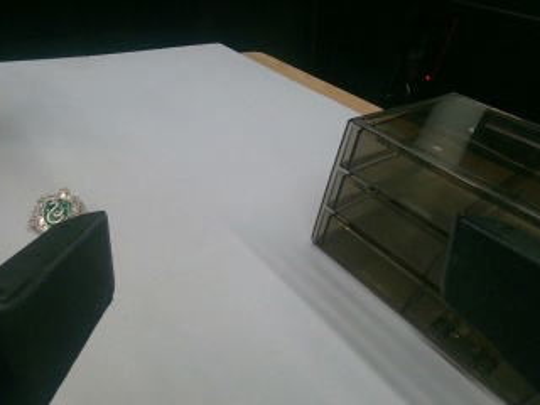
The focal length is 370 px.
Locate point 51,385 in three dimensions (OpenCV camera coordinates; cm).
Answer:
(-4.0, 3.3, 6.3)

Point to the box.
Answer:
(461, 210)

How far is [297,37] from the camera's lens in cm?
94.1

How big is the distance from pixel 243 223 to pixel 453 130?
182mm

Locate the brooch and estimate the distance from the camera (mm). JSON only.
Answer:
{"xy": [54, 208], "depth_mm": 254}

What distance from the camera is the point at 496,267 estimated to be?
79 mm

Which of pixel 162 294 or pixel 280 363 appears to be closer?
pixel 280 363

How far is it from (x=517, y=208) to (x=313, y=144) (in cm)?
26.1

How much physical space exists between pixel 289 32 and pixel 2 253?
84.2 cm

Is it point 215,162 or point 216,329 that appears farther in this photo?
point 215,162

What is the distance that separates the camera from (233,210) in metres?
0.31

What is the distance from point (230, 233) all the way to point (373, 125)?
12.9cm

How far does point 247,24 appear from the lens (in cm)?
78.2

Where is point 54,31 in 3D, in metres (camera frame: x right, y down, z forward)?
(-0.327, -0.262, 0.527)

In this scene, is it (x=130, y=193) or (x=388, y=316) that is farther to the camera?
(x=130, y=193)

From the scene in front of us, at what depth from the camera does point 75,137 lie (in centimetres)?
35.8

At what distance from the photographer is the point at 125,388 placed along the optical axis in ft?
0.59

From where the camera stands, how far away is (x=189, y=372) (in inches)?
7.58

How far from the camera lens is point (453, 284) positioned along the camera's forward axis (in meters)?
0.09
